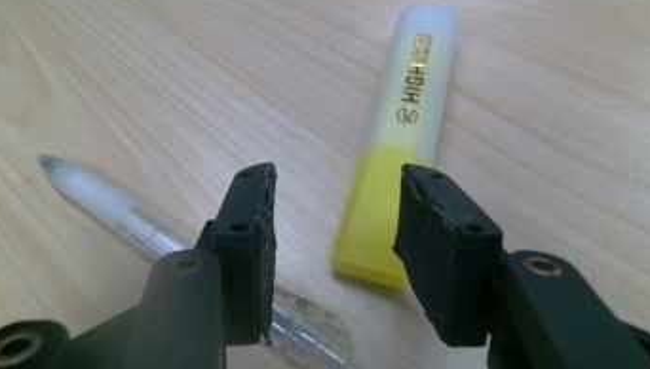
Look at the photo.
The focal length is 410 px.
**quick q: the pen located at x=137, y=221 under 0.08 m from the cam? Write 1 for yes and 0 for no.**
0

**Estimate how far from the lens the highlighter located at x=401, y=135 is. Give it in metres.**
0.141 m

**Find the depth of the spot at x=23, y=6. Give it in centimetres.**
22.5 cm

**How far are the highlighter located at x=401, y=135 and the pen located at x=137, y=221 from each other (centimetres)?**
9.3 cm

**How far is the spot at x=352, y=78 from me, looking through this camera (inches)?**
6.9 in

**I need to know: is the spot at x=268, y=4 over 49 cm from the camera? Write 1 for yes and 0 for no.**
0

